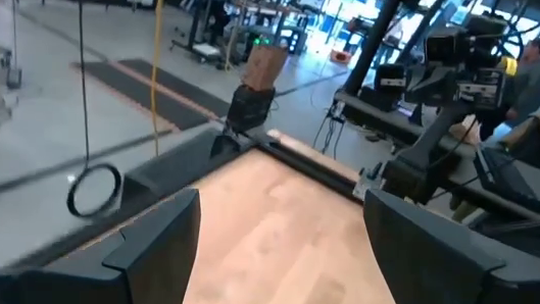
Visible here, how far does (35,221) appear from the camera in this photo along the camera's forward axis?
4.682 feet

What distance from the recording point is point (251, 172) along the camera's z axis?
78.1 centimetres

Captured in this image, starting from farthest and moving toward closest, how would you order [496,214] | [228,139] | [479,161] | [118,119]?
[118,119]
[479,161]
[496,214]
[228,139]

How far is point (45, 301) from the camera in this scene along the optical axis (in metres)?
0.037

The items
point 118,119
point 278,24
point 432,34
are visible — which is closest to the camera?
point 432,34

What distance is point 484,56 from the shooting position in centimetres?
53.9

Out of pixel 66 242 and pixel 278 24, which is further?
pixel 278 24

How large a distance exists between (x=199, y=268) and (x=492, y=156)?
1.287m

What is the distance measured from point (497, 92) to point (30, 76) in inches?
123.26

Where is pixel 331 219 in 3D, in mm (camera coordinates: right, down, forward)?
(131, 147, 725)

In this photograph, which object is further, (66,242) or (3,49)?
(3,49)

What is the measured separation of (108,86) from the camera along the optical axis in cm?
286.0

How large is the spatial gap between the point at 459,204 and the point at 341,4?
345.7 centimetres

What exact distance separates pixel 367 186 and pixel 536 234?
13.57 inches

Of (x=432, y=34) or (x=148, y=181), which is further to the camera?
(x=148, y=181)

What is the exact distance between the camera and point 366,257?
2.141 ft

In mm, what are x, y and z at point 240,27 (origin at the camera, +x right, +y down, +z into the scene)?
(-370, -1539, 4042)

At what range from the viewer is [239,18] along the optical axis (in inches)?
159.72

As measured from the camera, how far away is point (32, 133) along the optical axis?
1961 mm

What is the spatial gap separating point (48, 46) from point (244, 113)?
2.196 meters

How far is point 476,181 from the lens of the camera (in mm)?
1108

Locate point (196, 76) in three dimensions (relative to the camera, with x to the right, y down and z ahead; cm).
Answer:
(-84.5, -87.0, 373.6)

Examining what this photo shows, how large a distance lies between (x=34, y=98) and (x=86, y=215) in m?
1.354
